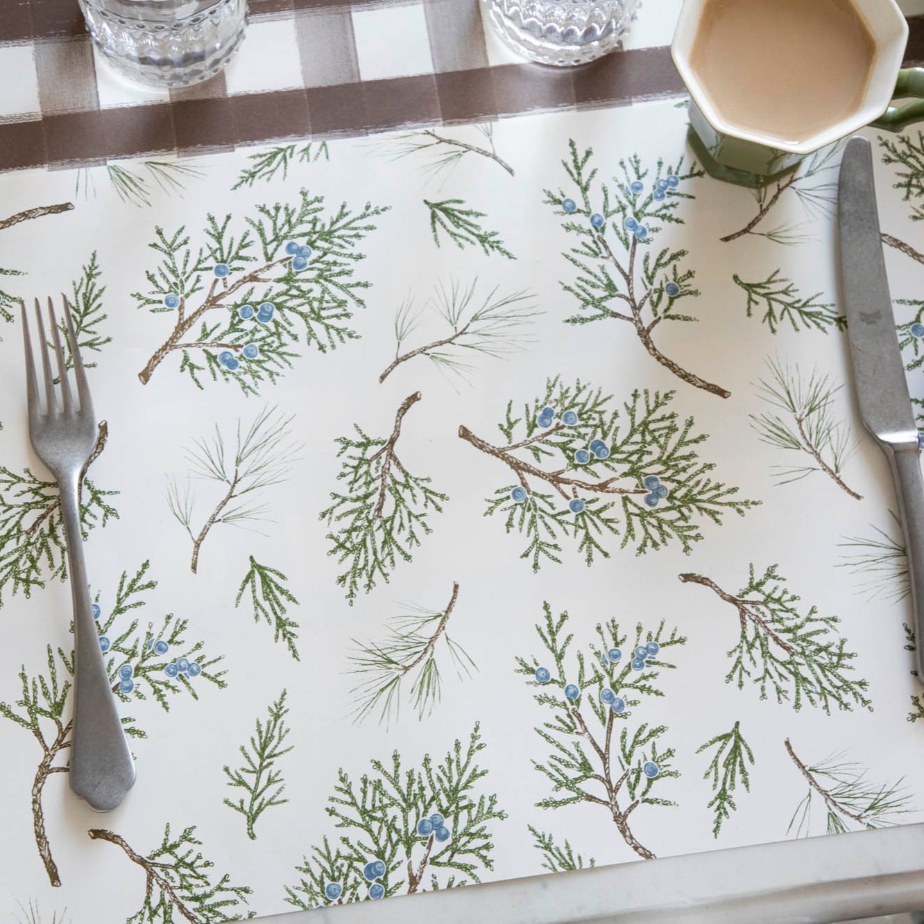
the fork tine at pixel [30, 369] size along longest axis: 5.0 centimetres
max-extent winner the silver fork vs the fork handle at pixel [93, 687]: the silver fork
distance between the fork tine at pixel [30, 369] and the fork handle at pixel [93, 687]: 12.9 centimetres
the silver fork z distance from camera: 59.6 centimetres
estimated width of the fork tine at pixel [30, 369]: 0.3 centimetres
